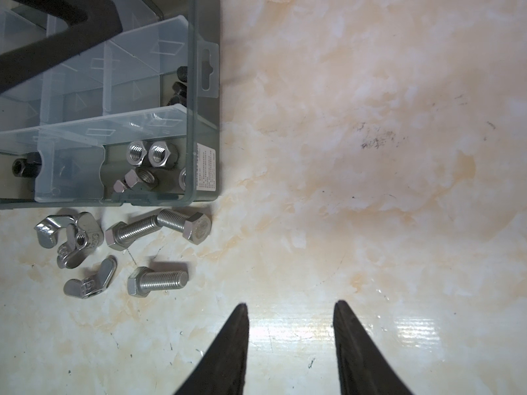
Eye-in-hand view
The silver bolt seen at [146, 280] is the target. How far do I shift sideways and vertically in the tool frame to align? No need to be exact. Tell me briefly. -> Move 14 cm left and 8 cm down.
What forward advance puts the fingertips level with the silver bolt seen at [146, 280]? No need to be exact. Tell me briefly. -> Close to 9 cm.
